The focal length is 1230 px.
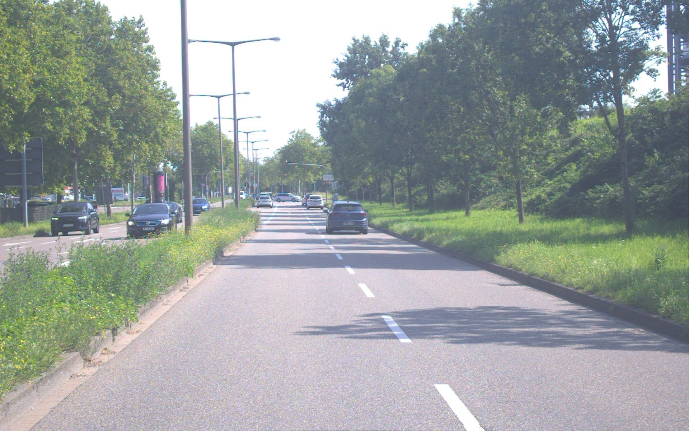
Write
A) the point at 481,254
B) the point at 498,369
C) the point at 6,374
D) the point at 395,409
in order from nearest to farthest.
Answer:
the point at 6,374 < the point at 395,409 < the point at 498,369 < the point at 481,254

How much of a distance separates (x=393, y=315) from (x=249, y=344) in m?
3.61

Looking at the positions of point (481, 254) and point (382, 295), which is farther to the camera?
point (481, 254)

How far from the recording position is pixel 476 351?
40.9ft

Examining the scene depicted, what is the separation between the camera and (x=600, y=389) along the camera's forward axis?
33.1ft

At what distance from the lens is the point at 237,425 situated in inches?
330

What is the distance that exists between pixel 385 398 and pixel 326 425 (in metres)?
1.12

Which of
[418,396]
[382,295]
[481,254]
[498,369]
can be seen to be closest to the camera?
[418,396]

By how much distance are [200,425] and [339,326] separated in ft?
22.1

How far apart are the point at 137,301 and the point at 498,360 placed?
4.68m

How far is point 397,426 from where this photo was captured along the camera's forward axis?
841 centimetres

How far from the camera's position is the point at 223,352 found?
12.4m

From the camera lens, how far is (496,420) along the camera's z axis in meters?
8.62

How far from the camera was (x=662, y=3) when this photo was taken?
105 ft

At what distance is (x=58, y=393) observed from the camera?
9.47 meters

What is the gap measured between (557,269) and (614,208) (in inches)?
972

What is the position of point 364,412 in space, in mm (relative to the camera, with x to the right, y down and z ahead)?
(160, 1464, 9024)

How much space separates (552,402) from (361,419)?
1.62m

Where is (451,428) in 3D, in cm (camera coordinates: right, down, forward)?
(75, 147, 839)

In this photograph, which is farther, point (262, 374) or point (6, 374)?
point (262, 374)

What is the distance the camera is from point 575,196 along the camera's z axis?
48.2m

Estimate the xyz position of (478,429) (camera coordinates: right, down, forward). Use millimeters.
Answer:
(926, 1468, 8352)

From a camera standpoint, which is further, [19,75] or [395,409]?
[19,75]
